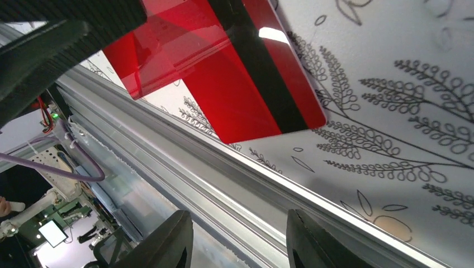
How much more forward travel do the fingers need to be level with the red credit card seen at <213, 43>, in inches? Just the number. 0.5
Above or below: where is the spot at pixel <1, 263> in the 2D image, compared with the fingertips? below
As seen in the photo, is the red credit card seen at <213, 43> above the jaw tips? yes
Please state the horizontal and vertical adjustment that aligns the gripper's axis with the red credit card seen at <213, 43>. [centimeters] left: 1.0 and up: 6.5
